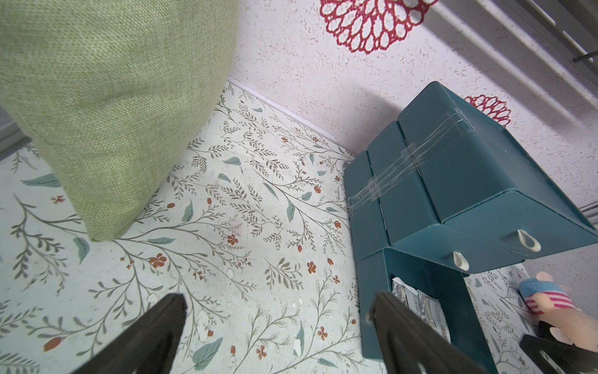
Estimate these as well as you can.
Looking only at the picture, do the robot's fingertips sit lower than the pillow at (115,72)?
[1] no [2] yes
2
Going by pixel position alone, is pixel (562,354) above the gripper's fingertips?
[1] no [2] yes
1
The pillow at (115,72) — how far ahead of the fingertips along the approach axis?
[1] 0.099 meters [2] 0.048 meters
1
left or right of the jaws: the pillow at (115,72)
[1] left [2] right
1
